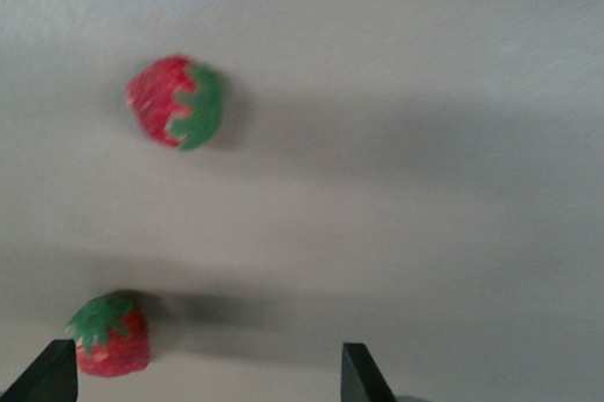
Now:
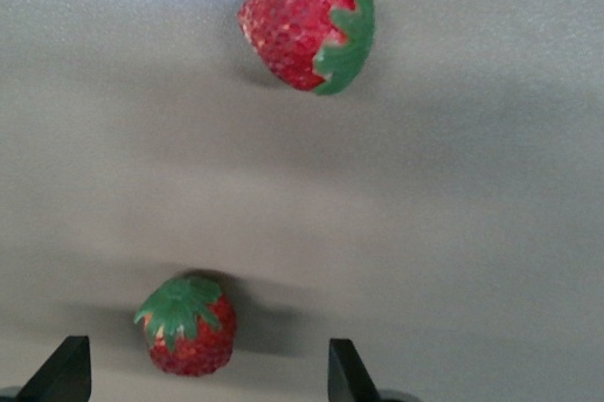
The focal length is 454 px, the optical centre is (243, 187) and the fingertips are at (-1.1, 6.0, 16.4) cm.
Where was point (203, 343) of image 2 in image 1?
[114, 349]
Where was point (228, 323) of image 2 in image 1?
[138, 330]
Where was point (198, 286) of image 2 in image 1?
[112, 302]
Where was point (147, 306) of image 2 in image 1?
[73, 320]
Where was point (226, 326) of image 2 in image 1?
[135, 334]
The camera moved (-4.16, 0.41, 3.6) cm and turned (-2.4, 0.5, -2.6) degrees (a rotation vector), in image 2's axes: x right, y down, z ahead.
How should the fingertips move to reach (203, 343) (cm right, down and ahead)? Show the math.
In image 1: (114, 349)
Lens distortion: small
Corrected for the turn = (114, 349) rotated by (2.4, -0.5, 2.6) degrees = (105, 322)
Disparity in x = 105 − 203 = -98 px
Pixels from centre = 105 − 243 = -138 px
Depth = (focal length × move right − pixels from centre × move ahead) / disparity = (454 × (-4.16) − (-138) × 3.6) / (-98) = (-1888.64 − (-496.8)) / (-98) = -1391.84 / (-98) = 14.2 cm
Right of the camera = (x − centre x) × depth / focal length = (203 − 243) × 14.2 / 454 = -1.3 cm
Down from the camera = (y − centre y) × depth / focal length = (343 − 187) × 14.2 / 454 = 4.9 cm
Offset = (right, down, depth) − fingertips = (-1.3, 4.9, 14.2) − (-1.1, 6.0, 16.4) = (-0.2, -1.1, -2.2) cm
Between the fingers? maybe
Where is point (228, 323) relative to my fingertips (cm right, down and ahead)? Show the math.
In image 1: (138, 330)
Lens distortion: small
Corrected for the turn = (138, 330) rotated by (2.4, -0.5, 2.6) degrees = (129, 305)
Disparity in x = 129 − 228 = -99 px
Pixels from centre = 129 − 243 = -114 px
Depth = (focal length × move right − pixels from centre × move ahead) / disparity = (454 × (-4.16) − (-114) × 3.6) / (-99) = (-1888.64 − (-410.4)) / (-99) = -1478.24 / (-99) = 14.9 cm
Right of the camera = (x − centre x) × depth / focal length = (228 − 243) × 14.9 / 454 = -0.5 cm
Down from the camera = (y − centre y) × depth / focal length = (323 − 187) × 14.9 / 454 = 4.5 cm
Offset = (right, down, depth) − fingertips = (-0.5, 4.5, 14.9) − (-1.1, 6.0, 16.4) = (0.6, -1.5, -1.5) cm
Between the fingers? maybe
